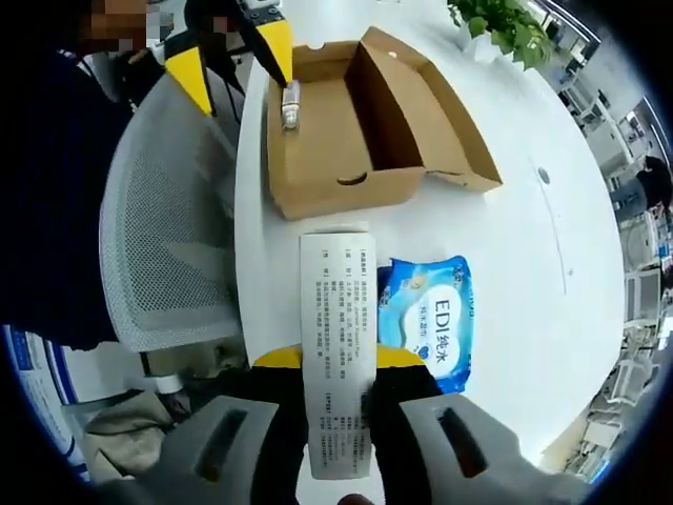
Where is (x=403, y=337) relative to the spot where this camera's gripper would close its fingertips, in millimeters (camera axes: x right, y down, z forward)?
(61, 41, 93)

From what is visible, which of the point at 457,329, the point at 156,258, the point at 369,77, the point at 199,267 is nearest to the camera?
the point at 156,258

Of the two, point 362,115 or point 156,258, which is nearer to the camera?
point 156,258

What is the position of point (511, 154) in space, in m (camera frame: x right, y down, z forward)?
(0.346, -0.188, 0.308)

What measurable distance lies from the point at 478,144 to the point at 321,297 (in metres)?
0.34

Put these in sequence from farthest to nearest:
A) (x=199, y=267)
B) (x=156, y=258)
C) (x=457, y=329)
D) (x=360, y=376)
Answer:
(x=199, y=267) > (x=457, y=329) > (x=156, y=258) > (x=360, y=376)

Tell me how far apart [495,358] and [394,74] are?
48.4 cm

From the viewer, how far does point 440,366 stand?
0.21 meters

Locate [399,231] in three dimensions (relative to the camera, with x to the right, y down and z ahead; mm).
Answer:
(79, -22, 277)

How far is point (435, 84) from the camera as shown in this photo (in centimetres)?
30.4

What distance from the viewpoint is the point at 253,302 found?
0.857ft

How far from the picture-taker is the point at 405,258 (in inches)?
10.63

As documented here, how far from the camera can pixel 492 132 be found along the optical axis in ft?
1.04

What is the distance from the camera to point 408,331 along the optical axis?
0.22 meters

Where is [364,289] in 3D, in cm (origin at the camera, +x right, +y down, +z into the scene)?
(1.0, 1.5, 7.9)

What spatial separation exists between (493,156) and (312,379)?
0.43 metres

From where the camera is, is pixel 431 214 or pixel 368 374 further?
pixel 431 214

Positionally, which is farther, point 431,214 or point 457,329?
point 431,214

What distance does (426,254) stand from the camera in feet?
0.89

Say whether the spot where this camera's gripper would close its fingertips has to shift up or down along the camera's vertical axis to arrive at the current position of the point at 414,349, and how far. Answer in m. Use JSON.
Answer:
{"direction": "down", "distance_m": 0.056}

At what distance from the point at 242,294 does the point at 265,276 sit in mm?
40

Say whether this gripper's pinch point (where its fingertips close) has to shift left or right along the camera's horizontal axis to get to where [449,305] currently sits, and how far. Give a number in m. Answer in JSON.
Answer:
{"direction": "right", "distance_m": 0.116}

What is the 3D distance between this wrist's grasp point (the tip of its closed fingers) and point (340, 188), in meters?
0.14

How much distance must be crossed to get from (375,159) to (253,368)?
0.966 ft

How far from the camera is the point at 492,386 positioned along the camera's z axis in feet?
0.75

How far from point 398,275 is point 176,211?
10.87 inches

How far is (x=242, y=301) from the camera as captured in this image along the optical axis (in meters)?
0.26
